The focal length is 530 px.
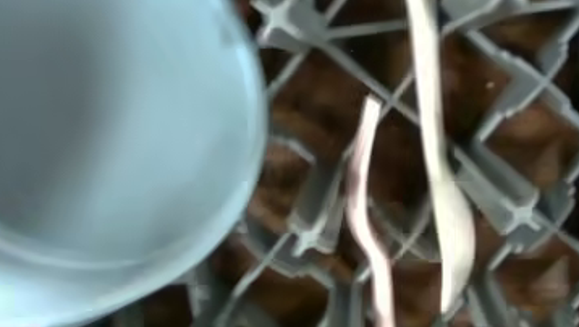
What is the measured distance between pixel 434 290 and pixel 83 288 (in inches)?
5.82

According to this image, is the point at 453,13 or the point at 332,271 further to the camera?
the point at 332,271

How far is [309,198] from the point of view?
5.86 inches

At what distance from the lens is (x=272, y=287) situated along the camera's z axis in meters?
0.231

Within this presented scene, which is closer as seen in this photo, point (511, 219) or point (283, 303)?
point (511, 219)

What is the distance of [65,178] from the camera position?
0.400 ft

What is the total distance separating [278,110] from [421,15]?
70 mm

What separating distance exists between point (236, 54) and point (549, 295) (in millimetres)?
163

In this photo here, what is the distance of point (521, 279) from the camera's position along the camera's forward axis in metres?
0.212

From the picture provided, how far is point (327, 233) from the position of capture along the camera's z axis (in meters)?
0.137

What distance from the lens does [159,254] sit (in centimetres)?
12.5

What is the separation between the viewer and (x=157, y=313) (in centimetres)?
24.2

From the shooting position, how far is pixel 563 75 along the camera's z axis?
0.627 ft

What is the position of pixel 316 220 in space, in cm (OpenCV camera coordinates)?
(0.7, 1.4, 13.1)

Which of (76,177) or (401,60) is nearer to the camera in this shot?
(76,177)

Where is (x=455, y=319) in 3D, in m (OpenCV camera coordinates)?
(0.069, 0.065, 0.213)

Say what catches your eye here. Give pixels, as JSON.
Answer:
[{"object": "fork", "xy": [376, 274]}]

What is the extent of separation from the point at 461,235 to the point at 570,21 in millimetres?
89
